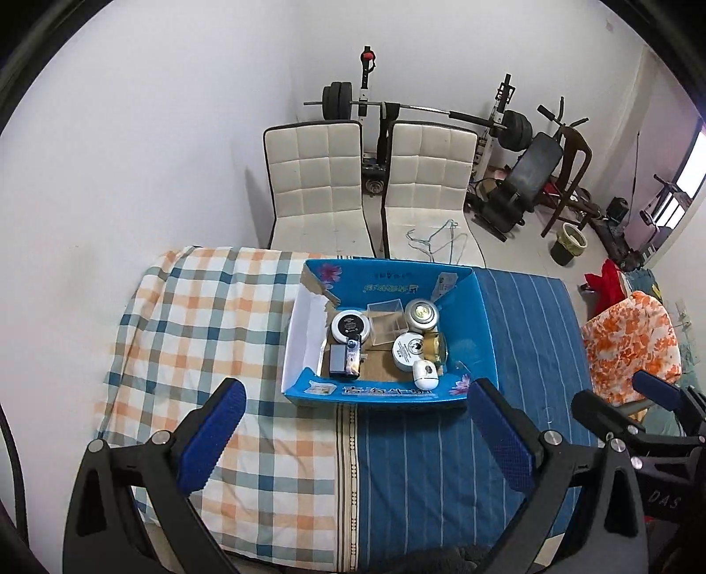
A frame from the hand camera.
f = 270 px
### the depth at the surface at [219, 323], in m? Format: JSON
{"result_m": 0.546}

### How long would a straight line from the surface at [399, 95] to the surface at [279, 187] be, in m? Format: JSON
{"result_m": 1.354}

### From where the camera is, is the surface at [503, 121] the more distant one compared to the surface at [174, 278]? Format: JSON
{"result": true}

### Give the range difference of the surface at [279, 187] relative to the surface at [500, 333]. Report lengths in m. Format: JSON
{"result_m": 0.521}

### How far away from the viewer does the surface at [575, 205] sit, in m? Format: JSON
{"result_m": 1.487}

